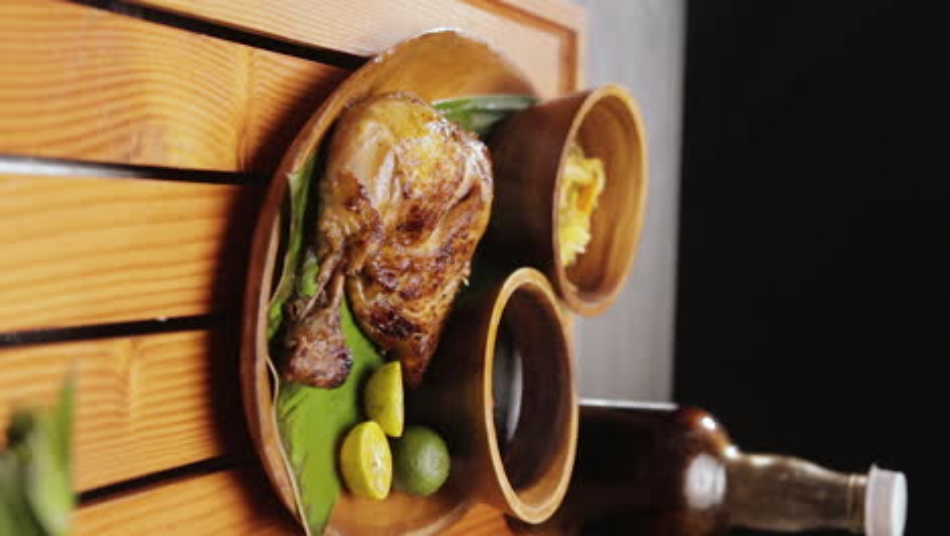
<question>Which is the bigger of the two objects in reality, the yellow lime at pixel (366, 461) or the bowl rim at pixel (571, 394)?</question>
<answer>the bowl rim</answer>
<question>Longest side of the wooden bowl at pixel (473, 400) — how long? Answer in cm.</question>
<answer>about 12.5 cm</answer>
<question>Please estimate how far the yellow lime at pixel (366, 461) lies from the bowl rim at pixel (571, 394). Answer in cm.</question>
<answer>about 14.6 cm</answer>
